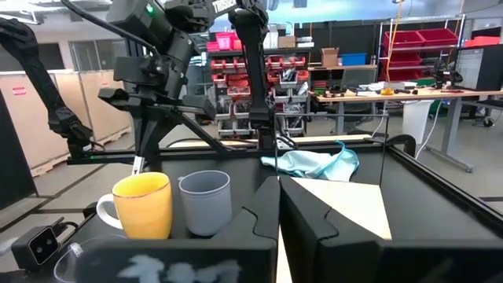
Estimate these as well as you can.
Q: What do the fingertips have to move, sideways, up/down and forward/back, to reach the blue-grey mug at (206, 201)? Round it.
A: 0.08 m left, 0.17 m down, 0.24 m forward.
